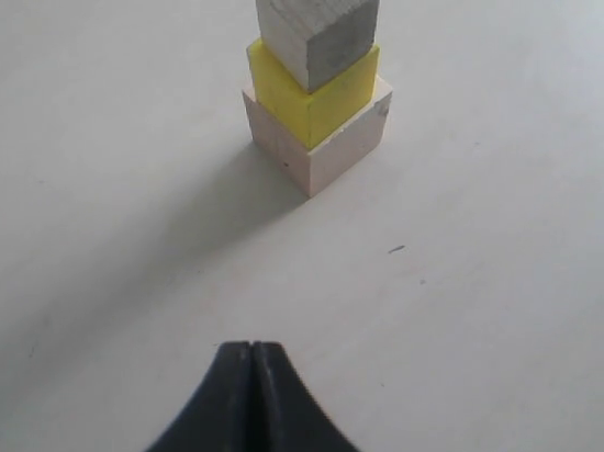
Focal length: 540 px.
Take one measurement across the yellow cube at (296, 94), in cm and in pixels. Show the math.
Actual size: about 8.1 cm
Opposite edges: (255, 92), (370, 98)
Size in the image = sqrt((370 - 255)^2 + (98 - 92)^2) = 115 px
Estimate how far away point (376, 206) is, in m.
0.446
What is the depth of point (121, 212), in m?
0.471
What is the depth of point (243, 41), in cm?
51.2
